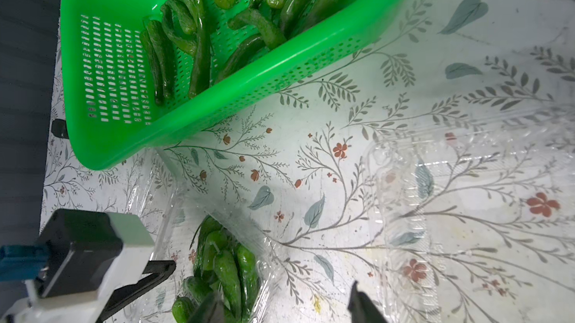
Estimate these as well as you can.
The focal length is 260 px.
Q1. How far and in which direction is the small green pepper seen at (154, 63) from the gripper's fingertips? Give it as x, y, z in cm using camera axes x right, y up, z backward.
A1. (-17.6, 16.4, -24.6)

